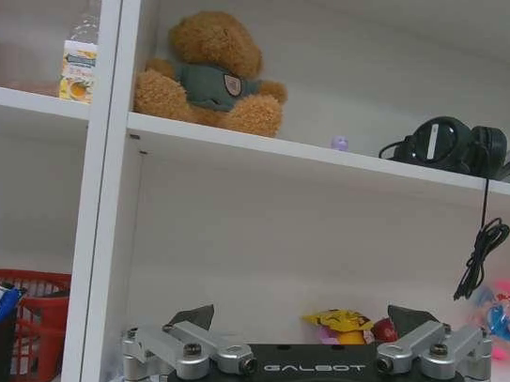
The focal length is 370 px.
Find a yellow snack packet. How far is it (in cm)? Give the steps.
Location: (343, 321)
Edges: (308, 320), (371, 320)
Span in pixels = 371 − 308 = 63 px
Physical span ≈ 12.0 cm
Distance from the camera = focal length × physical span ÷ span in pixels = 370 × 12.0 ÷ 63 = 70.5 cm
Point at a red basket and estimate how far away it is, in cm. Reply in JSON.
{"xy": [40, 316], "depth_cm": 44.9}
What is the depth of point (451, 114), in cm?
81.6
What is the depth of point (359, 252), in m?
0.77
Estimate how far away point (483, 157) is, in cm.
56.2
